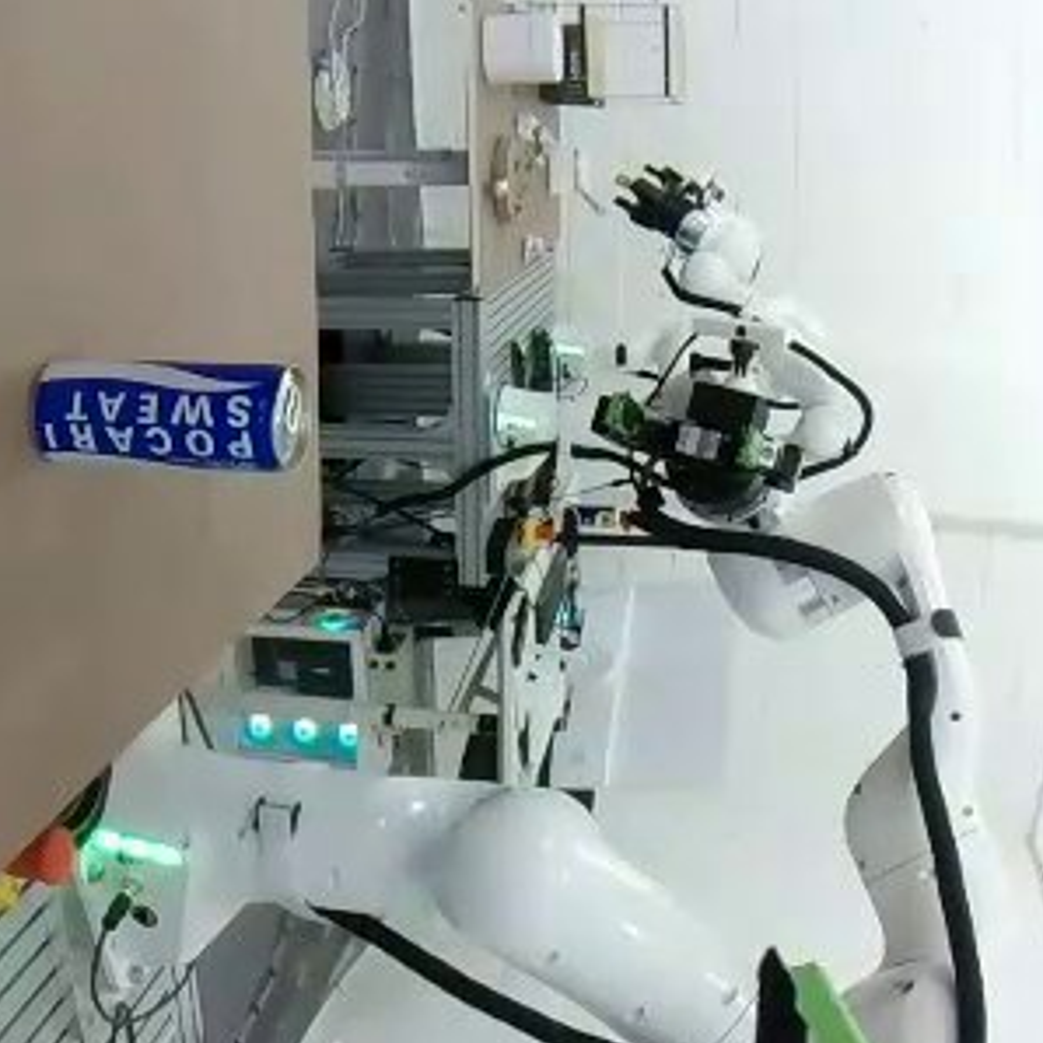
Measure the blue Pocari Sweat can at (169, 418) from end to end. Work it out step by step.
True span ~ 13.6 cm
Edge pixels: (33, 418), (306, 418)
Span in pixels = 306 - 33 = 273 px
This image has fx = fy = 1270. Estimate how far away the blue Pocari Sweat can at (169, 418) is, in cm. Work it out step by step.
Distance = focal length * true span / span in pixels = 1270 * 13.6 / 273 = 63.3 cm
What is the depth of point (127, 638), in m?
0.748
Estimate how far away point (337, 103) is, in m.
3.474
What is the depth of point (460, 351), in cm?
245.3
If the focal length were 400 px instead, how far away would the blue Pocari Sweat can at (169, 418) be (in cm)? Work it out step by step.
Distance = focal length * true span / span in pixels = 400 * 13.6 / 273 = 19.9 cm
